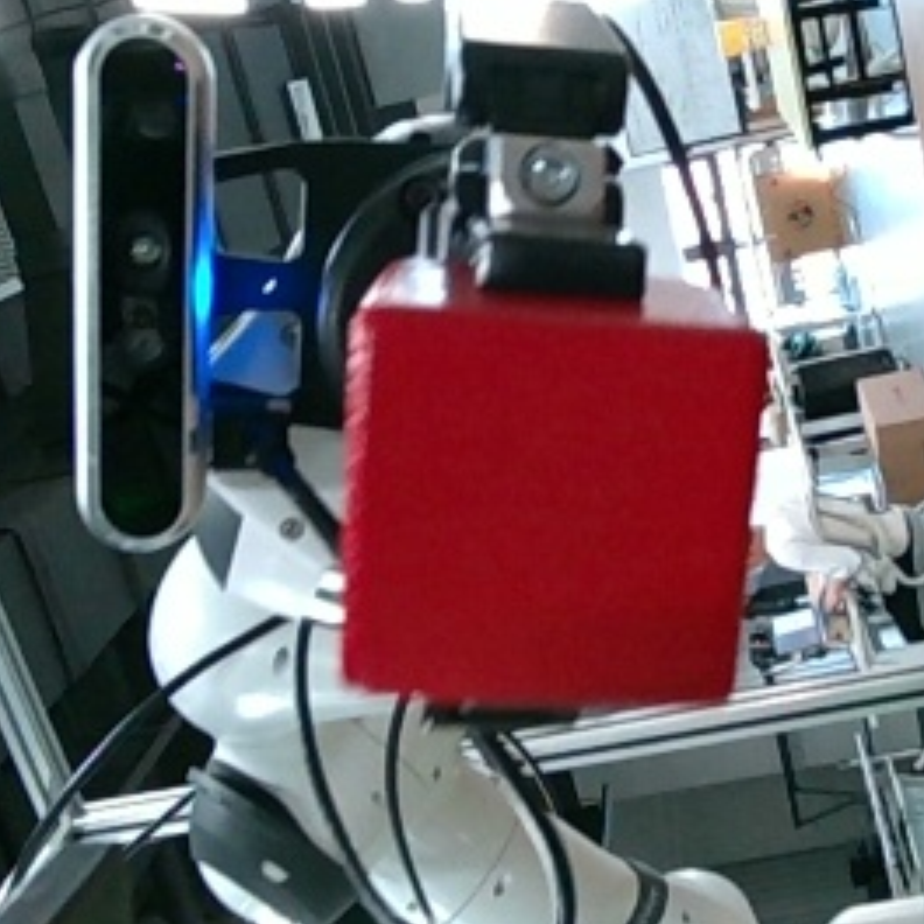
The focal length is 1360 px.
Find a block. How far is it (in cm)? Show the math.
Location: (551, 488)
Edge pixels: (521, 712), (564, 298)
Size in pixels = √((564 - 521)² + (712 - 298)²) = 416 px
Physical size ≈ 6.2 cm
Distance = focal length · physical size / size in pixels = 1360 · 6.2 / 416 = 20.3 cm
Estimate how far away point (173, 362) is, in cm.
30.5
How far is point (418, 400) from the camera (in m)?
0.192
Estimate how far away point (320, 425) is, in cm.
33.0
